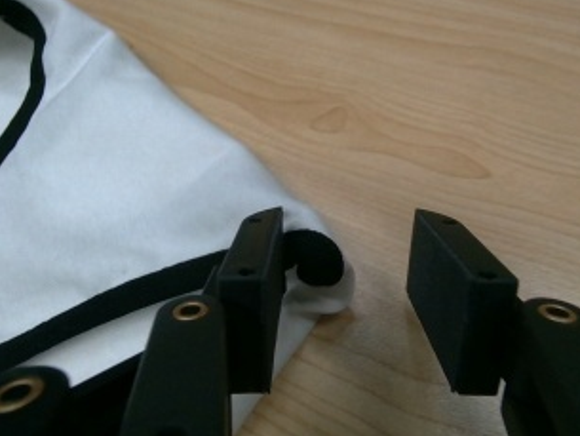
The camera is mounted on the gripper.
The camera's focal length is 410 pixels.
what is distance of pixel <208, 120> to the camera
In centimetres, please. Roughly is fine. 15
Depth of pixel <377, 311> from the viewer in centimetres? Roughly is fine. 11
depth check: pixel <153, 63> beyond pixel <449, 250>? yep
